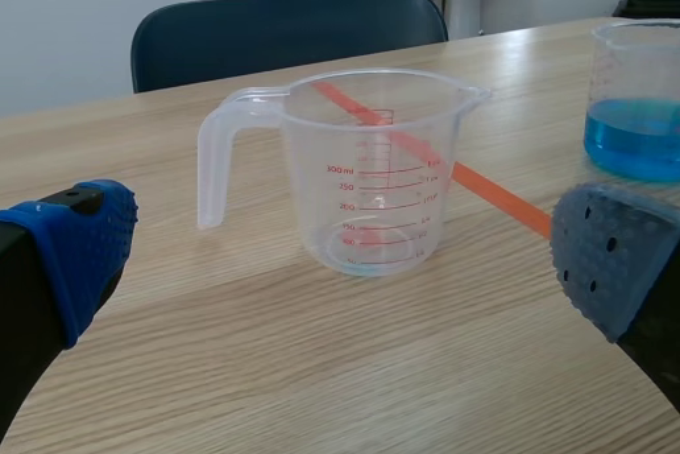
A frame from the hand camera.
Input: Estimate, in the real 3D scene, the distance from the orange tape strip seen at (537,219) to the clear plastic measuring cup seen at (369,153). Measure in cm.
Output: 14.1 cm
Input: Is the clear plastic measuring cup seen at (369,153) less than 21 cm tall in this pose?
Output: Yep
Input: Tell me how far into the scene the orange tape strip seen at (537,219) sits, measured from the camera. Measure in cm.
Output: 30.2 cm
